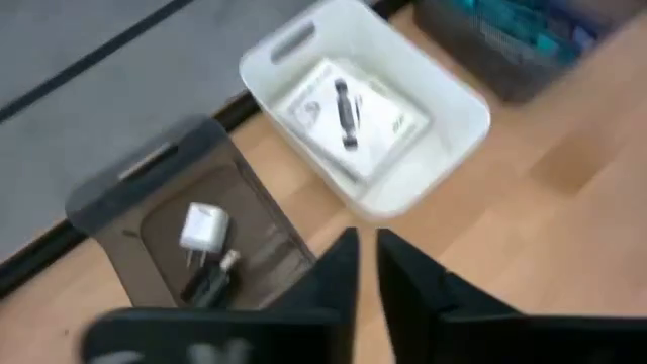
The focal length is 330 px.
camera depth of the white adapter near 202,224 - 11.9 inches
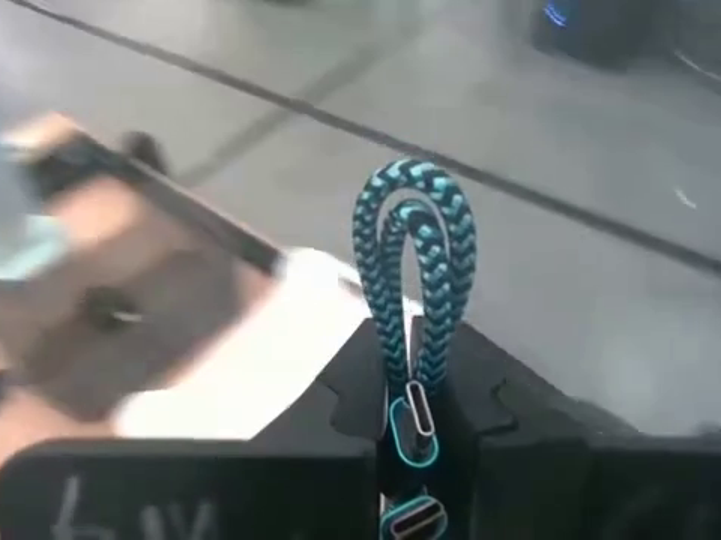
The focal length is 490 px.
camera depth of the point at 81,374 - 16.3 inches
